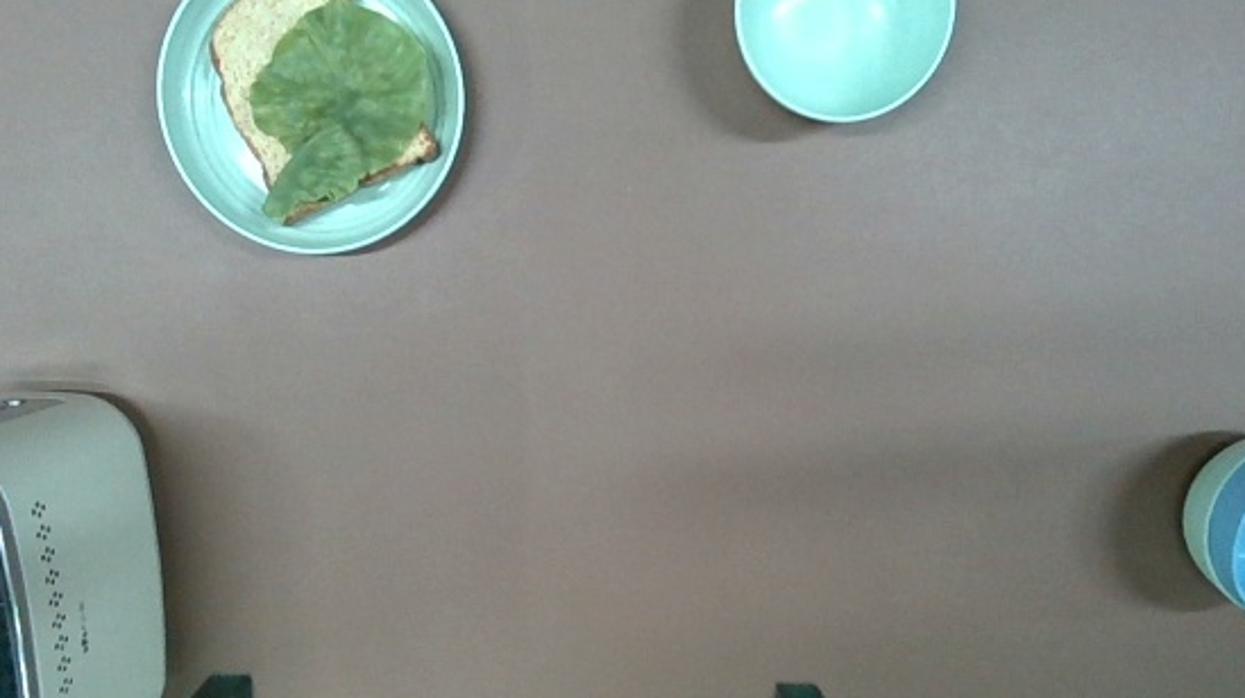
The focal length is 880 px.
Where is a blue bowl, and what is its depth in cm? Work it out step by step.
Position in the image: (1234, 515)
Endpoints: (1235, 445), (1235, 601)
Size in the image = 601 - 445 = 156 px
True size ≈ 10.7 cm
Depth = focal length × true size / size in the image = 880 × 10.7 / 156 = 60.4 cm
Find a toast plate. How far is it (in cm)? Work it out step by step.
Position in the image: (212, 157)
Endpoints: (157, 95), (463, 95)
Size in the image = 463 - 157 = 306 px
True size ≈ 19.9 cm
Depth = focal length × true size / size in the image = 880 × 19.9 / 306 = 57.2 cm
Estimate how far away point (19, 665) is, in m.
0.470
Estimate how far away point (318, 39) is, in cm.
55.4
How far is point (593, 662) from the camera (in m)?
0.659
